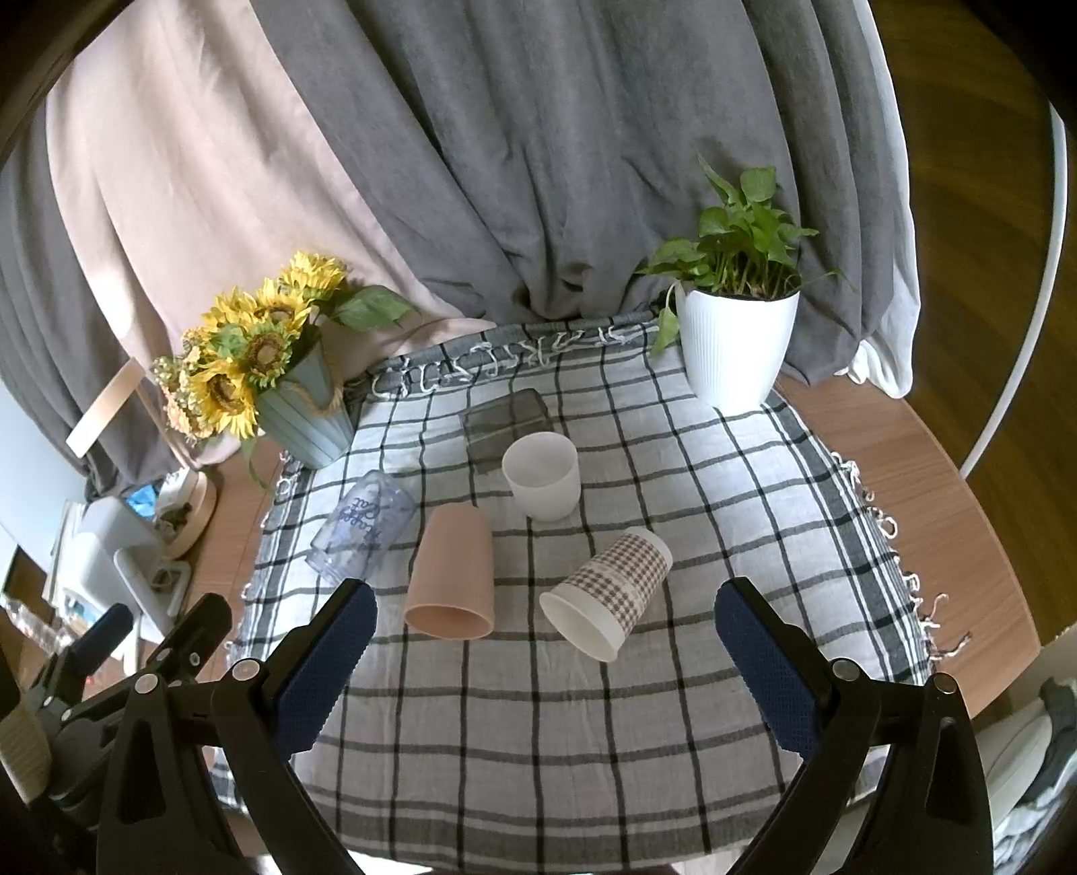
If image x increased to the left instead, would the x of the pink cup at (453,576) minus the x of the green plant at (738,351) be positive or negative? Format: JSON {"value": "positive"}
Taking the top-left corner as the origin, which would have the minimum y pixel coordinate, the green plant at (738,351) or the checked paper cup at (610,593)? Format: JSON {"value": "the green plant"}
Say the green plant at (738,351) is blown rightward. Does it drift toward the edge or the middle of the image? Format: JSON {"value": "the edge"}
